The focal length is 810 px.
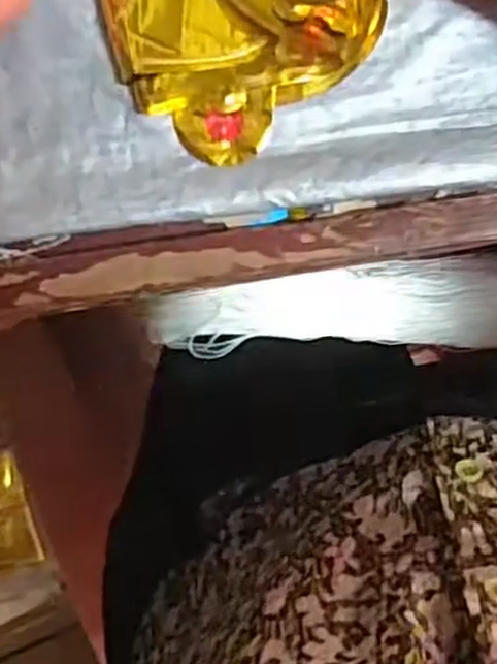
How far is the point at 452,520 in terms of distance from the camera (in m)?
0.308

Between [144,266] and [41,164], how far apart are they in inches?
2.42

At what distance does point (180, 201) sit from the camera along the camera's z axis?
0.344m

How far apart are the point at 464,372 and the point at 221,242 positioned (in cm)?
25.2

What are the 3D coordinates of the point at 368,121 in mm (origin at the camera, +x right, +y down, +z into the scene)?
(53, -92, 345)

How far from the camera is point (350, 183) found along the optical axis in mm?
338

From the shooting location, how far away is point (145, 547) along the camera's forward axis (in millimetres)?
550

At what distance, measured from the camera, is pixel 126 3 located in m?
0.336

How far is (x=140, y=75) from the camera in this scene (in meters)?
0.338

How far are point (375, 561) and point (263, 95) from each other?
7.63 inches

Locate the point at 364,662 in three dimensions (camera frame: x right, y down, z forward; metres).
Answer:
(0.036, 0.098, 0.245)

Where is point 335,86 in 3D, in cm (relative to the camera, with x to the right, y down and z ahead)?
(3.8, -10.6, 34.4)

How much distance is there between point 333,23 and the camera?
0.338 metres

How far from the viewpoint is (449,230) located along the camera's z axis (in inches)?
12.91

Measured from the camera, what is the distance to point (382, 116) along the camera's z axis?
1.130ft

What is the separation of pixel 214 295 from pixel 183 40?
20.4 cm
